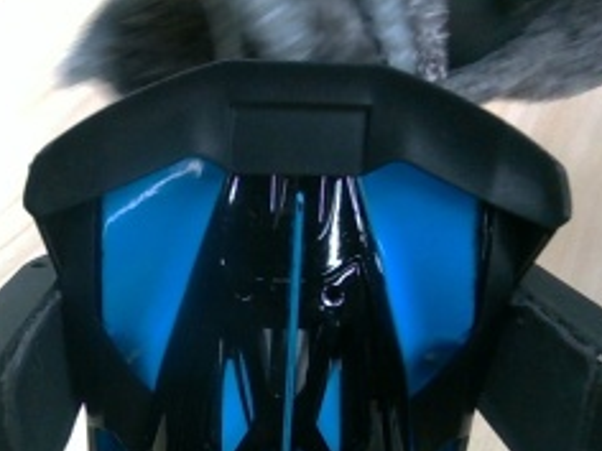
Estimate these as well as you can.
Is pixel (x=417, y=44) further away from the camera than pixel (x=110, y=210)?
yes
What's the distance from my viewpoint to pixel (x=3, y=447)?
About 5.7 centimeters from the camera.
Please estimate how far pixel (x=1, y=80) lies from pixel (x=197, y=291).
It's about 24.6 centimeters.
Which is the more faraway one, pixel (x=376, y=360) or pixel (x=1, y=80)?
Pixel (x=1, y=80) is the farther one.
